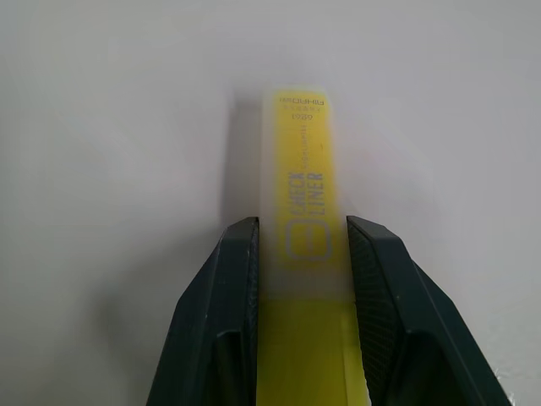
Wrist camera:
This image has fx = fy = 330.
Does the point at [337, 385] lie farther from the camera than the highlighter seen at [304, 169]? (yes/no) no
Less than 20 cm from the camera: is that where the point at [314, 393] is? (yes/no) yes
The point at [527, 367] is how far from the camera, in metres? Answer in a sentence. From where the picture was taken, the point at [527, 367] is about 0.10 m away.
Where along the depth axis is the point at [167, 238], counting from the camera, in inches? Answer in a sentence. The point at [167, 238] lies at roughly 4 in from the camera.
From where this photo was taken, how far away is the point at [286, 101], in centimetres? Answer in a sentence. From where the picture was taken, the point at [286, 101] is about 11 cm away.
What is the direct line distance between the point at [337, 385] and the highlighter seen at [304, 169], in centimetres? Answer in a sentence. The vector from the point at [337, 385] to the highlighter seen at [304, 169] has a length of 6 cm.
